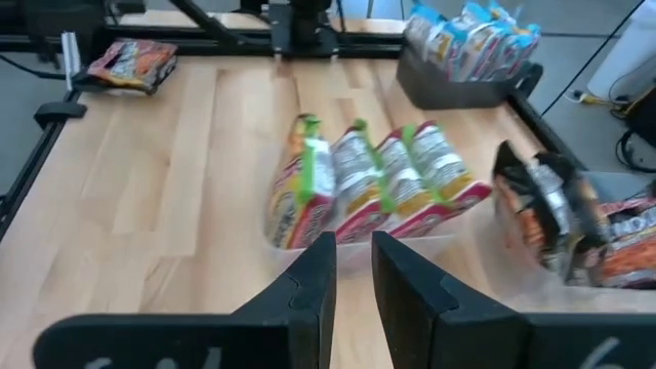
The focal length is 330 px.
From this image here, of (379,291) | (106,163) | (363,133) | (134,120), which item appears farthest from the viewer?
(134,120)

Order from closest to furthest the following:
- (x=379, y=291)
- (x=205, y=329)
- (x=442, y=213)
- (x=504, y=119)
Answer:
(x=205, y=329)
(x=379, y=291)
(x=442, y=213)
(x=504, y=119)

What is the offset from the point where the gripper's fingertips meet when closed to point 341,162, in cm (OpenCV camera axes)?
(0.4, -4.3, 21.3)

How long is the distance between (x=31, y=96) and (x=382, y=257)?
2.048ft

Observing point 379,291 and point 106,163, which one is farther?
point 106,163

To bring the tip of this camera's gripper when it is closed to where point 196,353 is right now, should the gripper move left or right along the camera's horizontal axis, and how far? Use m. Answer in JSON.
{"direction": "left", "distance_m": 0.024}

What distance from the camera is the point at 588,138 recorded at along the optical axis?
2053 mm

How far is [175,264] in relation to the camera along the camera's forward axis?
1.125ft

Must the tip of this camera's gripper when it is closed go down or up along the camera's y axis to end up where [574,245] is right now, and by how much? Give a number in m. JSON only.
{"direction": "down", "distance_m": 0.030}

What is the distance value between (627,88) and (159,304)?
121.05 inches

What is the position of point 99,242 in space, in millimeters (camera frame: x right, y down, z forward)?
(-240, 57, 349)

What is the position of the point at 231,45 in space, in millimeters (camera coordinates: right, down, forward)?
(-177, -263, 612)

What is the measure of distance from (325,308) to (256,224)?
0.328 meters

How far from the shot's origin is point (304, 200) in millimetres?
264

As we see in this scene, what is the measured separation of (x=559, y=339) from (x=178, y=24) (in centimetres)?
78.3

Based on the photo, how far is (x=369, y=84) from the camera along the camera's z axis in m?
0.605

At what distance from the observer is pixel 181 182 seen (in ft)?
1.356

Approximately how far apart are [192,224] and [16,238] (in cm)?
17.3

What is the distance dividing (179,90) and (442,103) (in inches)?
17.09

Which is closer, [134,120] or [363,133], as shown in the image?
[363,133]

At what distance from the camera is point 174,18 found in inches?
26.47

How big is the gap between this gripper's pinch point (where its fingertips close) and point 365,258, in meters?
0.221

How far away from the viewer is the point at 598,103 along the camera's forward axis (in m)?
2.341

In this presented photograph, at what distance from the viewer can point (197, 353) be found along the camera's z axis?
34 mm

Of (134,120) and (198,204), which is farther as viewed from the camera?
(134,120)

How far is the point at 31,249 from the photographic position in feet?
1.104

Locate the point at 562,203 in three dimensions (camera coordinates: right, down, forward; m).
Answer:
(0.209, 0.014, 0.294)
